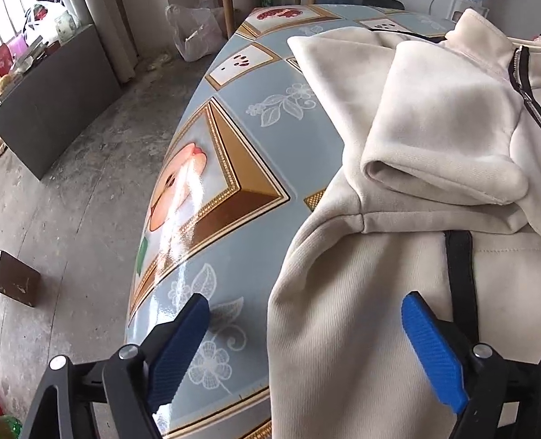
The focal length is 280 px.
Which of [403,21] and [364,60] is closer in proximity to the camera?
[364,60]

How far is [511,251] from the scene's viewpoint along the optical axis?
0.108 metres

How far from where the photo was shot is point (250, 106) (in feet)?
0.621

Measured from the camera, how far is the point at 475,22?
19.1 centimetres

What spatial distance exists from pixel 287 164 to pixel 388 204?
0.061 meters

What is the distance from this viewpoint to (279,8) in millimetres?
311

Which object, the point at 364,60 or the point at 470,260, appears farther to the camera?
the point at 364,60

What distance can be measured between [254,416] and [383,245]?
96mm

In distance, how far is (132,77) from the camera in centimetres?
111.0

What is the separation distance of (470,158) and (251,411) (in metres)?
0.156

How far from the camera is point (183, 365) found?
84 mm

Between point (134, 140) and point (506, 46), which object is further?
point (134, 140)

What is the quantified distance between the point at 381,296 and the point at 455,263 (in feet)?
0.141

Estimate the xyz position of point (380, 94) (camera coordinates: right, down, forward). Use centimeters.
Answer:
(7.0, -8.3, 15.9)

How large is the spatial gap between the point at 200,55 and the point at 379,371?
1.377 meters

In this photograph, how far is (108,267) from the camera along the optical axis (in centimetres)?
66.5

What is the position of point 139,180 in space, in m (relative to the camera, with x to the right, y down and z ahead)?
(-0.414, -0.123, 0.795)

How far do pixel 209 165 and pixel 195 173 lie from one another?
1.2cm

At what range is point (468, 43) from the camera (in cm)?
21.0

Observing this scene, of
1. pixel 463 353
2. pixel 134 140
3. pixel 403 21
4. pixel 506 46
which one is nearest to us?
pixel 463 353

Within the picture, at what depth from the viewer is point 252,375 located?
0.102 meters

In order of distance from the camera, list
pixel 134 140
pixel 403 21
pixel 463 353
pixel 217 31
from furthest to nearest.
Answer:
1. pixel 217 31
2. pixel 134 140
3. pixel 403 21
4. pixel 463 353

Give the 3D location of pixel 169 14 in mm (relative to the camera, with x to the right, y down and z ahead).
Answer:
(-494, -926, 941)
